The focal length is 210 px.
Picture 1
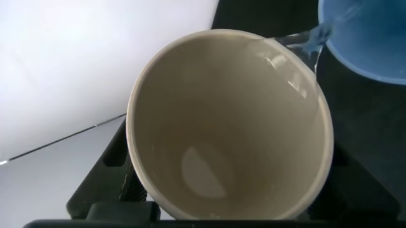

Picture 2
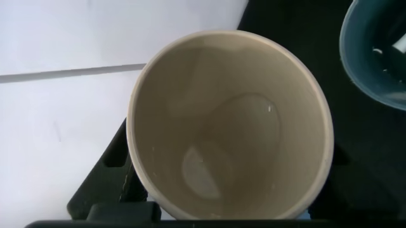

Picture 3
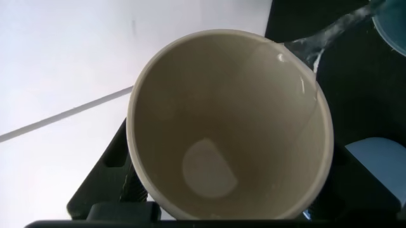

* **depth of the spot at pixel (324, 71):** 24 cm
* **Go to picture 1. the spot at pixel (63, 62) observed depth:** 27 cm
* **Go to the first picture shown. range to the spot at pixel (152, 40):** 31 cm
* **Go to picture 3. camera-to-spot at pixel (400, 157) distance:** 20 cm
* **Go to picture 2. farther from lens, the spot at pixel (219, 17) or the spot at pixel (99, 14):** the spot at pixel (219, 17)
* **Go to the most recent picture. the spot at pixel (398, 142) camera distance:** 21 cm
